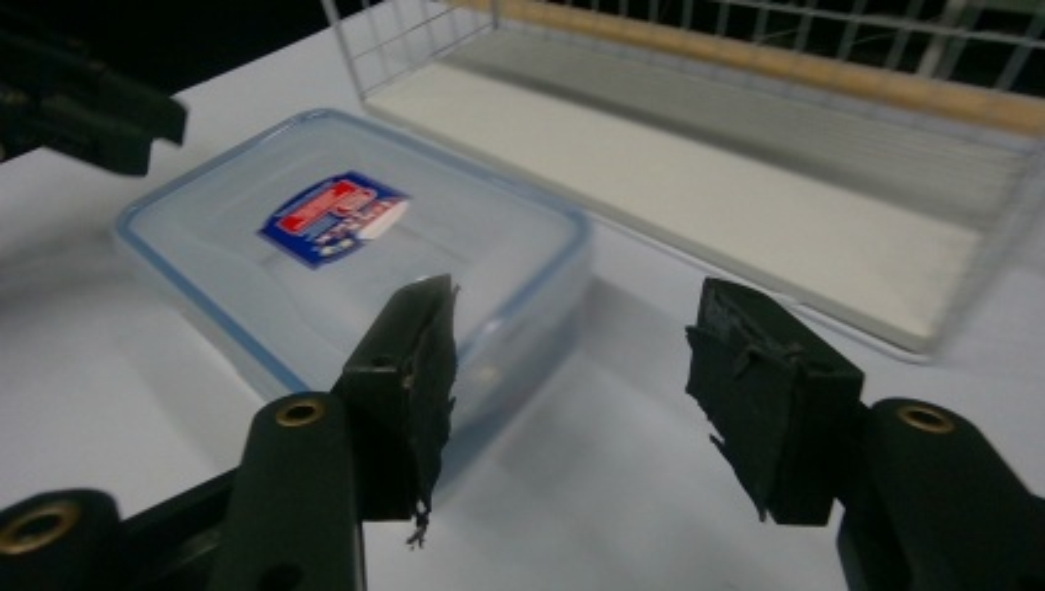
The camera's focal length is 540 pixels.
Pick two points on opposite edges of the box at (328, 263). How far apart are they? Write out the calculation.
Physical span ≈ 20.4 cm
Edges: (144, 199), (567, 348)
Apparent span = √((567 - 144)² + (348 - 199)²) = 448 px
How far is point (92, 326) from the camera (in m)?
0.296
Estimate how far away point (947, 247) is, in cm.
25.1
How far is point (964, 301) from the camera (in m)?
0.229
